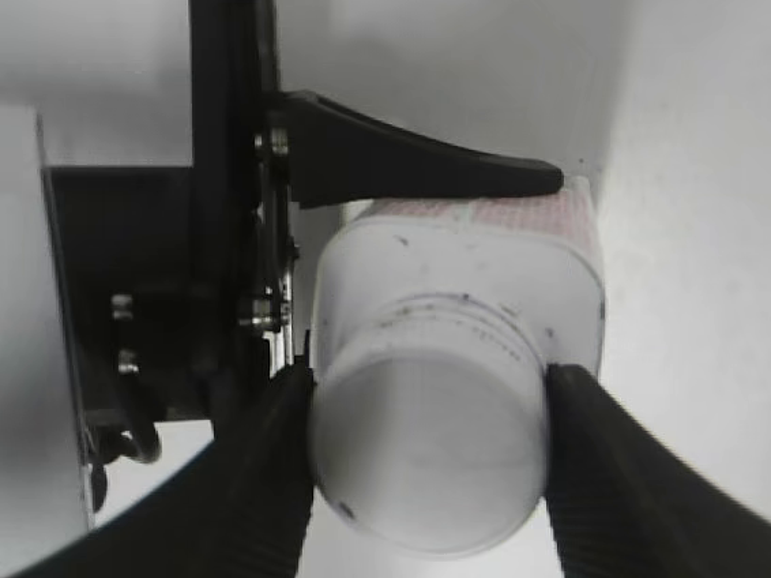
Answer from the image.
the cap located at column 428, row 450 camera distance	3.9 inches.
